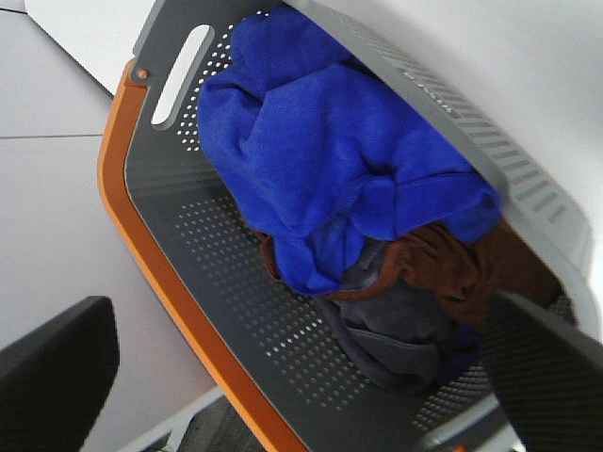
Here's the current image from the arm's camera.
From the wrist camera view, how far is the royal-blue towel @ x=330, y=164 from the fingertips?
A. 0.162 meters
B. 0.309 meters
B
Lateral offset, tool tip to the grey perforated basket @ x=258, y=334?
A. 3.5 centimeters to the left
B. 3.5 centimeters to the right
A
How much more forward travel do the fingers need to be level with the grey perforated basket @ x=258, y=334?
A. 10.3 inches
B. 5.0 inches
A
